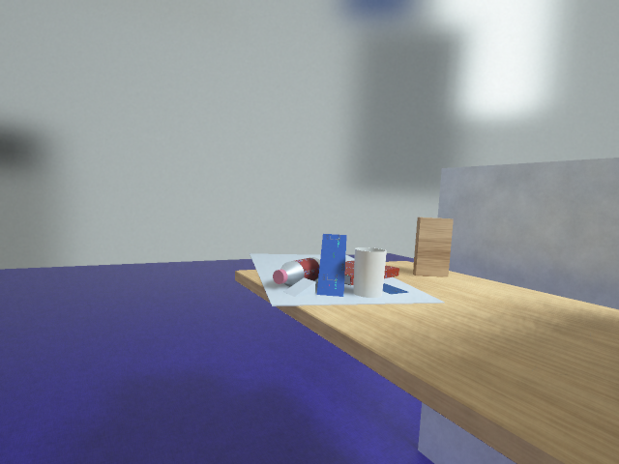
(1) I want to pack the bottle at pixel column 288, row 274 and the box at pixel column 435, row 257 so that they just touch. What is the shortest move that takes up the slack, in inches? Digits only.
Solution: 11.7
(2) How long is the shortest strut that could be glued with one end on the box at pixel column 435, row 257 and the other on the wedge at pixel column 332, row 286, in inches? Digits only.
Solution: 10.6
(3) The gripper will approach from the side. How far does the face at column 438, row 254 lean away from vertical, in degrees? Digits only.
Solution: 0
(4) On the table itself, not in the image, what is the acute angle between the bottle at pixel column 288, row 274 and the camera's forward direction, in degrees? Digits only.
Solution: 33
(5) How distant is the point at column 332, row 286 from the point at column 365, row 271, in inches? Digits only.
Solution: 3.0
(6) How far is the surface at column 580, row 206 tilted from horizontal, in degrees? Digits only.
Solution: 90
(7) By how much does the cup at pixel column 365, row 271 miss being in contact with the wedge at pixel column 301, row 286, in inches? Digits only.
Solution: 3.3
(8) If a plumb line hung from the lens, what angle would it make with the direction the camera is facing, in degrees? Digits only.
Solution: 85
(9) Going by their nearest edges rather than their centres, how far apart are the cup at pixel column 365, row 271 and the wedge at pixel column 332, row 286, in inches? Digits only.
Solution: 0.7
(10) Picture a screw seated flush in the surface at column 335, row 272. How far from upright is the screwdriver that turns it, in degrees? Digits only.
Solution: 48
